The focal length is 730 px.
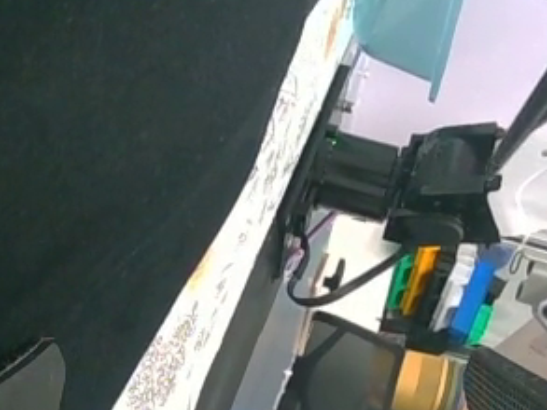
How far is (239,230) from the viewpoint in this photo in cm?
36.9

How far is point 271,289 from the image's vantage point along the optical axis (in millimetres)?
552

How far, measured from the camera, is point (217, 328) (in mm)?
381

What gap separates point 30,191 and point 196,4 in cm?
7.0

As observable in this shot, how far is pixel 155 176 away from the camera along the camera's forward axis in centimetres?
19.5

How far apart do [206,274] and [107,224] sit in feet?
0.489

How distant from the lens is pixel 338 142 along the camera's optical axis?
1.877 ft

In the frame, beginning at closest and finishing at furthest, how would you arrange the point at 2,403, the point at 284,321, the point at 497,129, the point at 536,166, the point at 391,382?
the point at 2,403, the point at 536,166, the point at 497,129, the point at 284,321, the point at 391,382

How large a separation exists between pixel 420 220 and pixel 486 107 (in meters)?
0.365

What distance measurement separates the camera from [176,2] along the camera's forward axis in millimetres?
174

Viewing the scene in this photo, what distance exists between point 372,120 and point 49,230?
79.3 centimetres

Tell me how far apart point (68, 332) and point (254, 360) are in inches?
15.79

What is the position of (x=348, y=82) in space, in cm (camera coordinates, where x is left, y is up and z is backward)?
(-6.5, 10.5, -65.0)

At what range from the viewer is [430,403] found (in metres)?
2.589

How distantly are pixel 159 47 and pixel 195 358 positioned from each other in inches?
8.14

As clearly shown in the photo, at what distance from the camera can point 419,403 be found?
2.578m

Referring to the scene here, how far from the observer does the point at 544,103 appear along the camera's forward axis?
0.248 meters

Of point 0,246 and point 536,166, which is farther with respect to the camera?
point 536,166

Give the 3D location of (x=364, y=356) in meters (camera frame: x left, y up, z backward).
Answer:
(-0.341, -0.569, -2.704)

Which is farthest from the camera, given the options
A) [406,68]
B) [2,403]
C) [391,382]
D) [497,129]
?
[391,382]

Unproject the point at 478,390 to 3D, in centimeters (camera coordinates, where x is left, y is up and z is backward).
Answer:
(-3.8, -3.5, -13.5)

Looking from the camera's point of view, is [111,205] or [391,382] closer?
[111,205]

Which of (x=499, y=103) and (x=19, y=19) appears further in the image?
(x=499, y=103)
